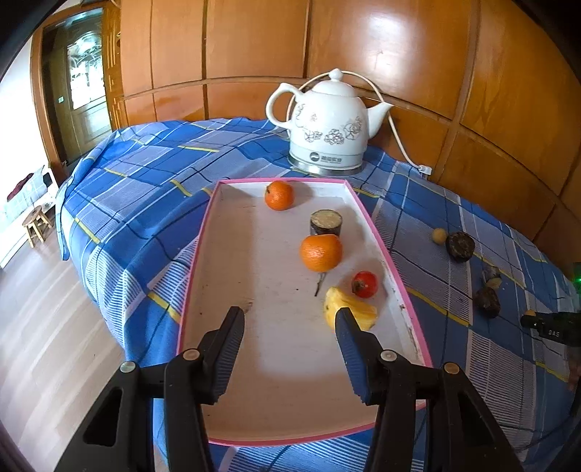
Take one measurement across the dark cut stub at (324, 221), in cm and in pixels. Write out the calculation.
Actual span ≈ 3.6 cm
Edges: (309, 221), (342, 223)
Span in the image = √((342 − 309)² + (223 − 221)²) = 33 px
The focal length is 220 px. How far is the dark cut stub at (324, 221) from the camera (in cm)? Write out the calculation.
Depth = focal length × actual span ÷ span in the image = 220 × 3.6 ÷ 33 = 24.0 cm
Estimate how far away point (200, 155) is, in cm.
42.5
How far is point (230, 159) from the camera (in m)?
0.38
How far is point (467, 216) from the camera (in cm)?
34.9
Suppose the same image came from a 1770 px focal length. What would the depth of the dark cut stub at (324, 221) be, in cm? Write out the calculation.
Depth = focal length × actual span ÷ span in the image = 1770 × 3.6 ÷ 33 = 193.1 cm
